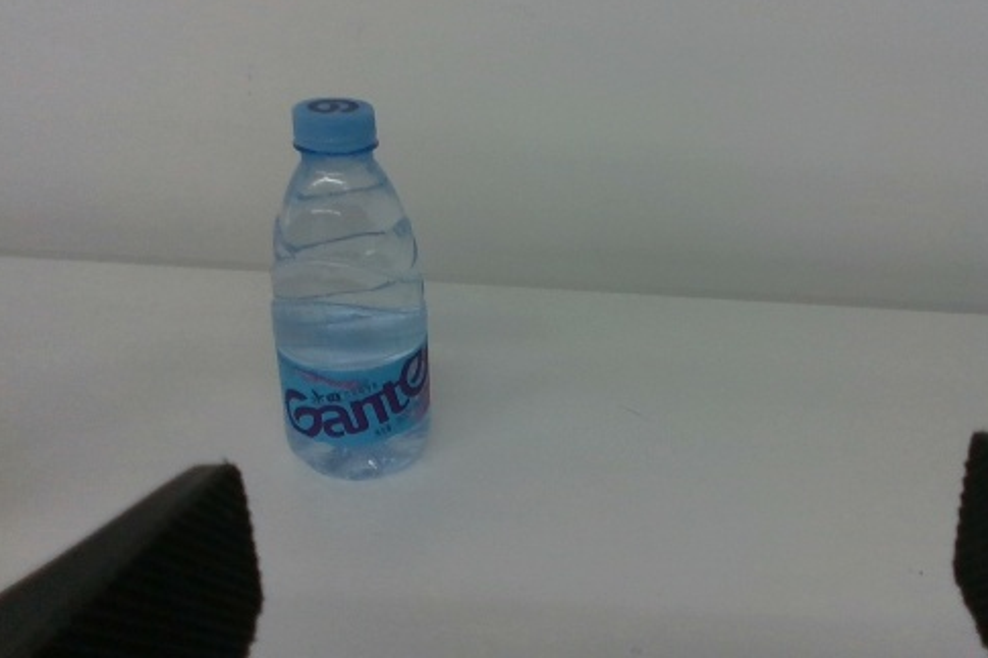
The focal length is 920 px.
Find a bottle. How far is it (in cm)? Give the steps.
Position in the image: (345, 273)
Opposite edges: (341, 97), (356, 478)
Apparent size = sqrt((356 - 341)^2 + (478 - 97)^2) = 381 px
Physical size ≈ 17.1 cm
Distance = focal length * physical size / apparent size = 920 * 17.1 / 381 = 41.3 cm
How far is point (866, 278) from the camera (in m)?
0.653
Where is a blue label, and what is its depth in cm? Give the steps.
Position in the image: (351, 406)
Opposite edges: (284, 401), (428, 393)
Apparent size = sqrt((428 - 284)^2 + (401 - 393)^2) = 144 px
Physical size ≈ 6.5 cm
Distance = focal length * physical size / apparent size = 920 * 6.5 / 144 = 41.5 cm
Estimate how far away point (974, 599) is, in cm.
11.3
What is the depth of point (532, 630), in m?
0.352
